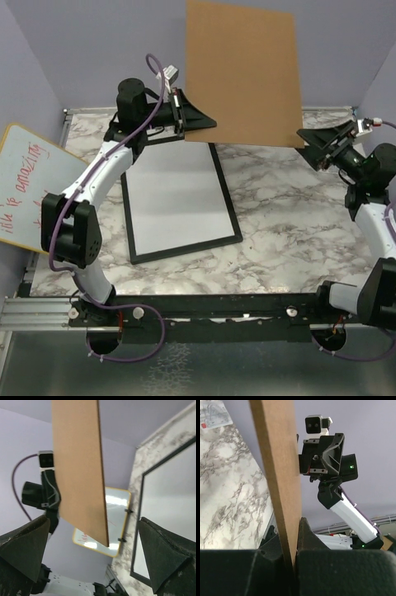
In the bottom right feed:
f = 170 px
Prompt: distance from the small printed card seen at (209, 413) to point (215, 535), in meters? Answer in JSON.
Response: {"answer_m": 0.397}

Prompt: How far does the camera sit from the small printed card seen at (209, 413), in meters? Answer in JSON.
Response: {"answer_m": 0.569}

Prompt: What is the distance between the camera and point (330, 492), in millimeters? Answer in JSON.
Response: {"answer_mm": 484}

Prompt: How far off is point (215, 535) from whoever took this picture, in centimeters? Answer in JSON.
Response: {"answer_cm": 48.2}

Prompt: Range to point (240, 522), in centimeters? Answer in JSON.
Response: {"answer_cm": 58.8}

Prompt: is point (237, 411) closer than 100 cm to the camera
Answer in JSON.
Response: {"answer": true}

